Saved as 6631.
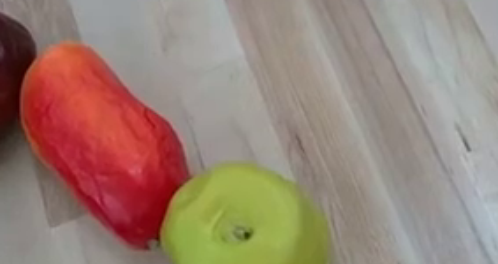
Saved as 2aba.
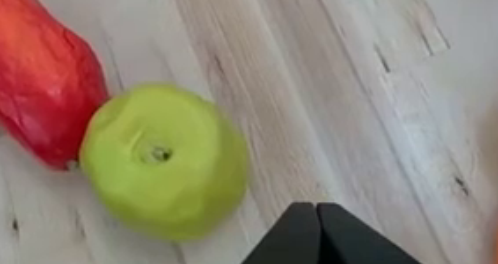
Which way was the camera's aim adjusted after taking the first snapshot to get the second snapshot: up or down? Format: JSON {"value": "down"}
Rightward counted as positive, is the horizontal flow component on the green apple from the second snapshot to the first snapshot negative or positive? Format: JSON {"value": "positive"}
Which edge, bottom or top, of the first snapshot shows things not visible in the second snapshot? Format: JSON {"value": "top"}
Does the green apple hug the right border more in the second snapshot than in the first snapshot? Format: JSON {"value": "no"}
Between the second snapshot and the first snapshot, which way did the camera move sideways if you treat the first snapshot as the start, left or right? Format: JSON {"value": "right"}
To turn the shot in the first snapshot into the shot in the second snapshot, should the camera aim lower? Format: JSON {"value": "yes"}
